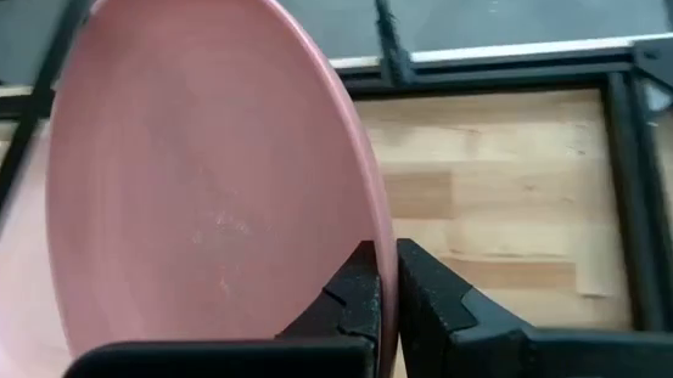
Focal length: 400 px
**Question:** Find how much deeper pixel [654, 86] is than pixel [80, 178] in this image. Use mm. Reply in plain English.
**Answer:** Pixel [654, 86] is 62 millimeters farther back.

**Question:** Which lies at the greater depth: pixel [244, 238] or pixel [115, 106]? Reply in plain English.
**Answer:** Pixel [115, 106].

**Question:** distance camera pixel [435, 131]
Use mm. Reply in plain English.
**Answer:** Its depth is about 287 millimeters.

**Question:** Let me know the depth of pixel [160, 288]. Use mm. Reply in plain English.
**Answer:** About 167 millimeters.

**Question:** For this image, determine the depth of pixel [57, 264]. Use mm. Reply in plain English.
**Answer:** About 175 millimeters.

